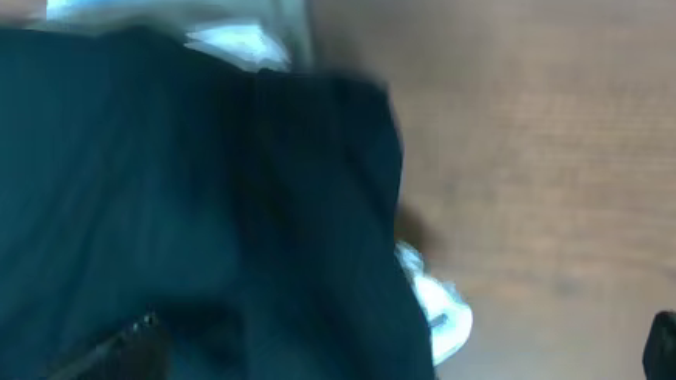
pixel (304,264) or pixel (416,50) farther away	pixel (416,50)
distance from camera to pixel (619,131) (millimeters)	335
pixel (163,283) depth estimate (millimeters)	216
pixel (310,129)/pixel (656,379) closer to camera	pixel (656,379)
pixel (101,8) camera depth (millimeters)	333
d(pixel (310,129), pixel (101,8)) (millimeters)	194
